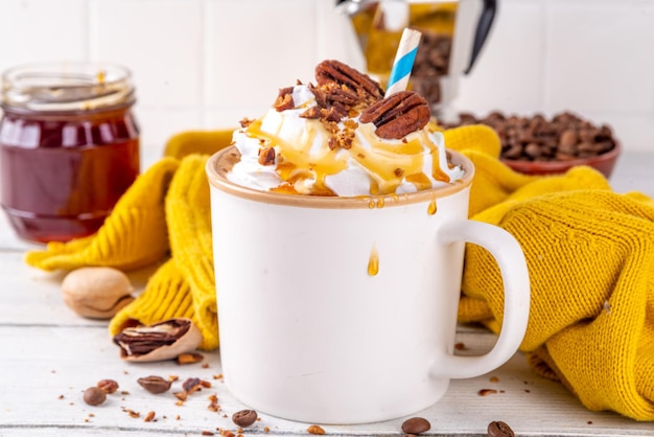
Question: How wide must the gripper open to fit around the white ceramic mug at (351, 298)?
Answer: approximately 79 mm

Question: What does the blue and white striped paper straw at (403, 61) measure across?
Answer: approximately 7 mm

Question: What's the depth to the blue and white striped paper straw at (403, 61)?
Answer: approximately 528 mm

